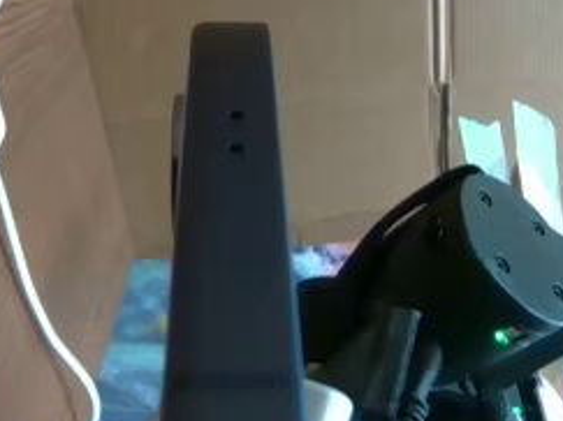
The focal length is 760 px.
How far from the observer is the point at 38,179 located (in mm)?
723

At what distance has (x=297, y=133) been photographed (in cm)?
98.6

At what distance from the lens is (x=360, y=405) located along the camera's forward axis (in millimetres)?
174

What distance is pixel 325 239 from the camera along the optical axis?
42.12 inches

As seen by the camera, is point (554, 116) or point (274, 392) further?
point (554, 116)

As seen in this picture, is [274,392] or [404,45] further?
[404,45]

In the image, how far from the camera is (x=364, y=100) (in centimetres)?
96.5

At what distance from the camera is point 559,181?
1.027 m

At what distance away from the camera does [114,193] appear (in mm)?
990

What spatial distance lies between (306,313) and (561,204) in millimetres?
844

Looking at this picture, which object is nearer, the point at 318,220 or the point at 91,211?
the point at 91,211

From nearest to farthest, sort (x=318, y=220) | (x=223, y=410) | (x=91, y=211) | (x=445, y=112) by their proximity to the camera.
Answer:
(x=223, y=410) < (x=91, y=211) < (x=445, y=112) < (x=318, y=220)

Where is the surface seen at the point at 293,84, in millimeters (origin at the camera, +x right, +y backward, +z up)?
(13, -953, 160)

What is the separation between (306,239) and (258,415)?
39.37 inches

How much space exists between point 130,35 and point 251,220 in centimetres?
87.7

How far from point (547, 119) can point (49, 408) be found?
2.281 feet

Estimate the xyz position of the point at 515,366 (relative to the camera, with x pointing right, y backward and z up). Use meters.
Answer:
(0.083, -0.273, -0.055)

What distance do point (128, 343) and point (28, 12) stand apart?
0.585m

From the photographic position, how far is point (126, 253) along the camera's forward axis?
1.029 meters

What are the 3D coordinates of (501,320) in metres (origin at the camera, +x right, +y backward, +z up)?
(0.067, -0.237, -0.034)

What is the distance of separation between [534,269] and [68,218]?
63.1 centimetres

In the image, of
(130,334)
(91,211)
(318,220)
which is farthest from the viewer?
(130,334)

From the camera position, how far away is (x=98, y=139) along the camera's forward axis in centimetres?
93.9
